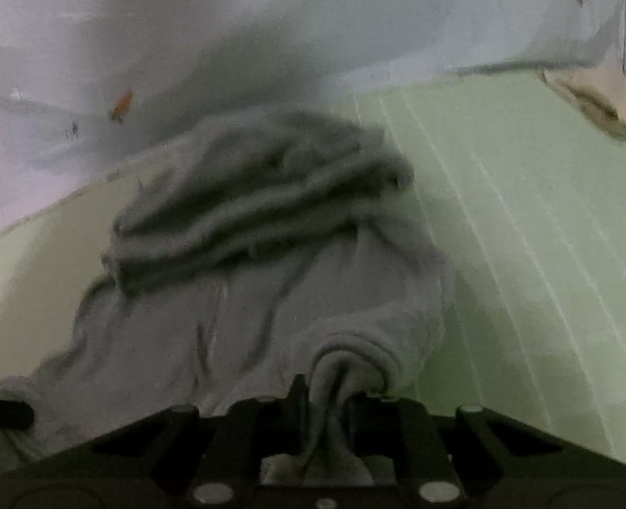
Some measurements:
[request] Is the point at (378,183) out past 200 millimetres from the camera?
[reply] Yes
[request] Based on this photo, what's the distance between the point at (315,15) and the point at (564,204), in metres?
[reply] Looks like 0.459 metres.
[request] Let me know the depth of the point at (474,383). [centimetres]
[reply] Around 20.2 centimetres.
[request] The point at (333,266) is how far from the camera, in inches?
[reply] Depth: 11.0 inches.
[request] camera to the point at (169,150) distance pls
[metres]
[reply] About 0.603 metres from the camera.
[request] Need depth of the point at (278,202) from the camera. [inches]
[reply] Maybe 12.9 inches.
